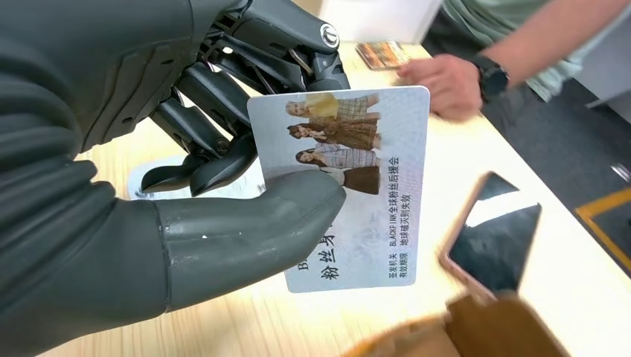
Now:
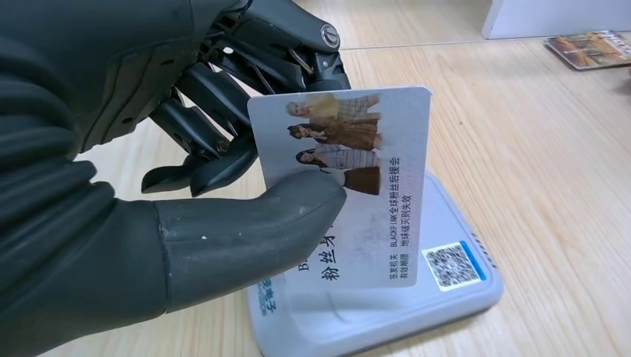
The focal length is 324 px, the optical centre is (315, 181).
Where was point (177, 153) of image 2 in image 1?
hidden
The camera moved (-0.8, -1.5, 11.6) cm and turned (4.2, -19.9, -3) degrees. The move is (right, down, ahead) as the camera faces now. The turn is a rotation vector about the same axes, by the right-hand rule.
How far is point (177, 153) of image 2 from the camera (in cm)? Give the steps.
Same point in image 1: hidden, so can't triangulate
Estimated depth: about 24.1 cm
